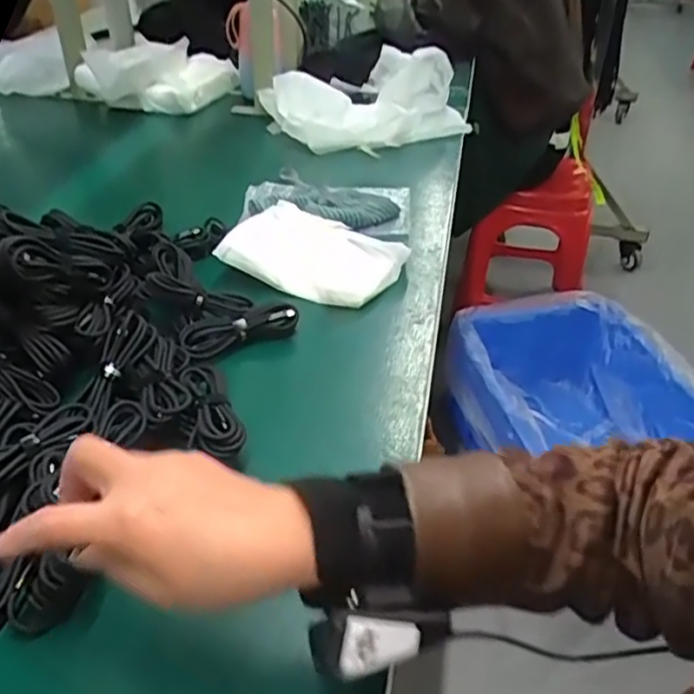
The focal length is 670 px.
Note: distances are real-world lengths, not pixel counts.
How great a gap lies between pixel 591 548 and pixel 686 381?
44.71 inches

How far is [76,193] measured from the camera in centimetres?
122.5

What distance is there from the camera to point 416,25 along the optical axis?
1295 mm

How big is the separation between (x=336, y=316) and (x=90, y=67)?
642 mm

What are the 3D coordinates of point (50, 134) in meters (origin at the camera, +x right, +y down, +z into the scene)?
(-0.512, -0.368, 1.164)

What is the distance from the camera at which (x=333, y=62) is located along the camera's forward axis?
124.3 cm

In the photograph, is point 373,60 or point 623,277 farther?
point 623,277

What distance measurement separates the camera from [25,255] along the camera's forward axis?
0.519 m

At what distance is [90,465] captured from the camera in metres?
0.344

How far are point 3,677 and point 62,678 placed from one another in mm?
32

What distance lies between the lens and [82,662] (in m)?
0.395

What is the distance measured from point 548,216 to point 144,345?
135.1cm

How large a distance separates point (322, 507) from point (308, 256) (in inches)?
15.76

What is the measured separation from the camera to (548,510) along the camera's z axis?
0.339m

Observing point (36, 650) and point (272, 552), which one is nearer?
point (272, 552)

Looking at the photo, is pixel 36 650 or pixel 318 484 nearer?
pixel 318 484

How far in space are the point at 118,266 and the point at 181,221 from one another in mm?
621

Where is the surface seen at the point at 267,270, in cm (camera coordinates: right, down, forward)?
(-8.0, -7.8, 68.2)

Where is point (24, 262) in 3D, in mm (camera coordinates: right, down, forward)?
(-249, -65, 519)

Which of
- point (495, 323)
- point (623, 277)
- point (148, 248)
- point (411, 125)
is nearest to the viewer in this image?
point (148, 248)

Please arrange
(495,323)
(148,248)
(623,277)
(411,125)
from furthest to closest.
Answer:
(623,277), (495,323), (411,125), (148,248)

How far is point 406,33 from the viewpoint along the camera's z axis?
4.380 feet

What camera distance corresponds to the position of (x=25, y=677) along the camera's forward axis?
15.10 inches
